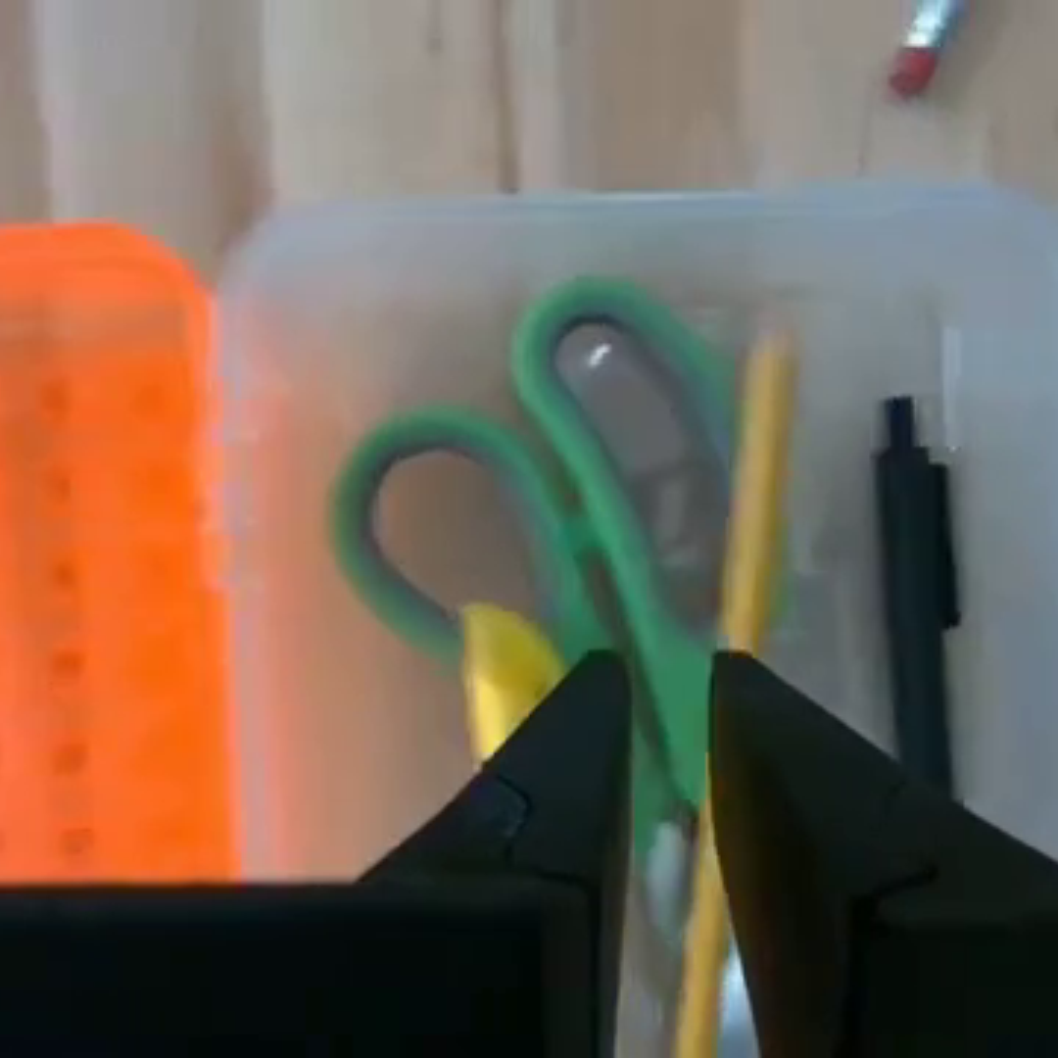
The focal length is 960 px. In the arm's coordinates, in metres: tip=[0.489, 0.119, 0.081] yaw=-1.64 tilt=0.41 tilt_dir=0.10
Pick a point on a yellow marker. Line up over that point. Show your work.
Yellow marker: at (753, 533)
Where the gripper would land: (678, 667)
Gap right in the image ~ 0.012 m
Gap up in the image ~ 0.023 m
Image right, in the arm's axes = (cos(yaw), sin(yaw)) = (cos(-1.64), sin(-1.64)) = (-0.069, -0.998)
Image up, in the arm's axes = (-sin(yaw), cos(yaw)) = (0.998, -0.069)
Move = gap right * image right + gap up * image up = 0.012 * (-0.069, -0.998) + 0.023 * (0.998, -0.069) = (0.022, -0.014) m
Target = tip + move = (0.489, 0.119) + (0.022, -0.014) = (0.511, 0.105) m
Length of the move = sqrt(0.022**2 + (-0.014)**2) = 0.026 m
Lined up before the move (within 0.02 m)? 0.026 >= 0.02, so no
